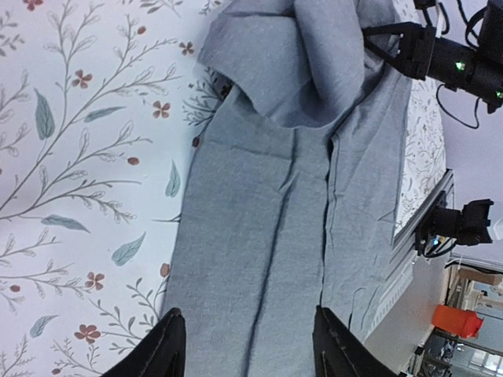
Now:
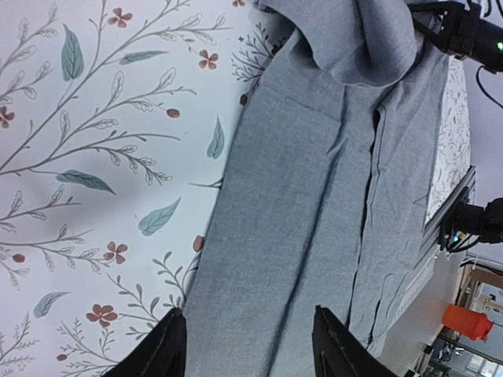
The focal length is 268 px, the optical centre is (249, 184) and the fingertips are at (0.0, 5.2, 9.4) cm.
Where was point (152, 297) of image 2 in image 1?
[129, 317]
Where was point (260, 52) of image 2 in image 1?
[210, 95]
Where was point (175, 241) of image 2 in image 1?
[144, 269]
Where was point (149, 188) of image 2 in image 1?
[118, 226]
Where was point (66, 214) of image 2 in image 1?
[51, 251]
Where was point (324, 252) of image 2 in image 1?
[284, 278]
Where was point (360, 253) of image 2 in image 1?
[323, 274]
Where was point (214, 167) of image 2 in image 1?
[172, 204]
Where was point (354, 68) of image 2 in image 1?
[298, 108]
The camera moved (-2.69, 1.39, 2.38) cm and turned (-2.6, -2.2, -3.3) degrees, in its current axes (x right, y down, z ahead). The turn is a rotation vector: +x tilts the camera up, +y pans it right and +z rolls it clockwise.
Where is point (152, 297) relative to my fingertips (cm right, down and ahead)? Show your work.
Same point in image 1: (129, 317)
Lens distortion: too large to triangulate
Estimated depth: about 15.8 cm
Right of the camera: about -6.4 cm
Down from the camera: about 7.4 cm
From the fingertips = (right, down, depth) - fingertips = (-6.4, 7.4, 15.8) - (0.0, 5.2, 9.4) = (-6.4, 2.2, 6.4) cm
Between the fingers? no
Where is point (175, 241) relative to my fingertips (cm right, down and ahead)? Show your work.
Same point in image 1: (144, 269)
Lens distortion: too large to triangulate
Estimated depth: about 16.3 cm
Right of the camera: about -4.7 cm
Down from the camera: about 3.6 cm
From the fingertips = (right, down, depth) - fingertips = (-4.7, 3.6, 16.3) - (0.0, 5.2, 9.4) = (-4.7, -1.6, 6.9) cm
Between the fingers? no
